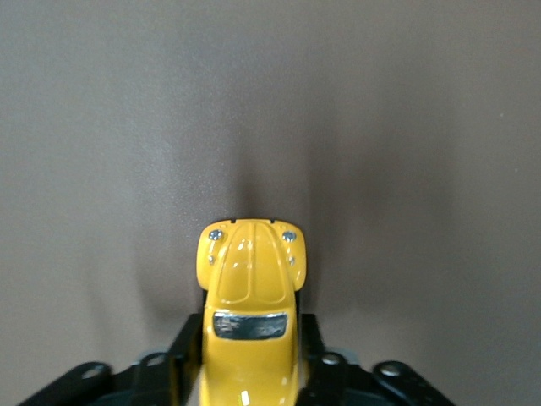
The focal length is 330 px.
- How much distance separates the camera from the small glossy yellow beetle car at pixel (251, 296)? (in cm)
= 13.3
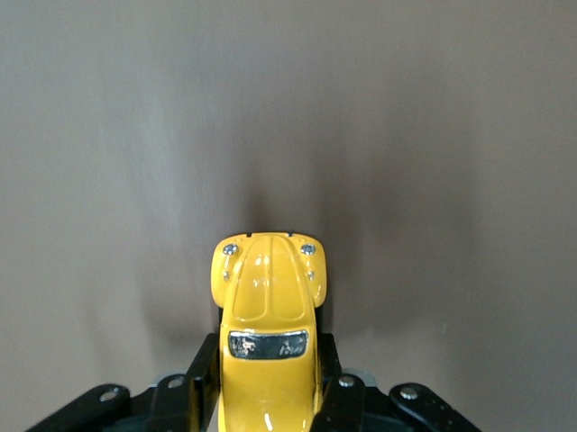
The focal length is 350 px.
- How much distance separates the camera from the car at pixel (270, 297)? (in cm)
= 13.4
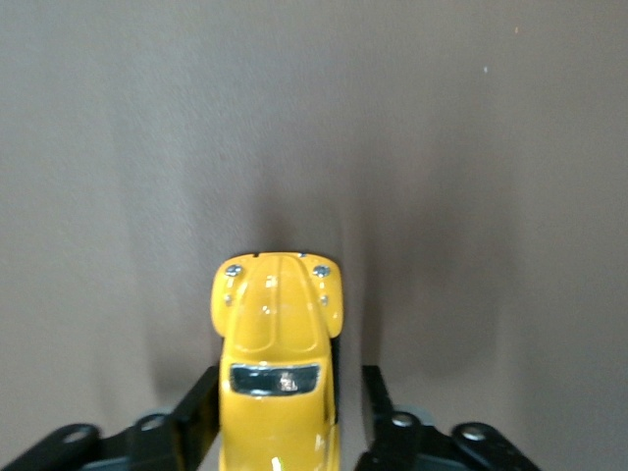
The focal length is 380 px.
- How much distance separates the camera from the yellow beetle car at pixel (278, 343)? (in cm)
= 11.9
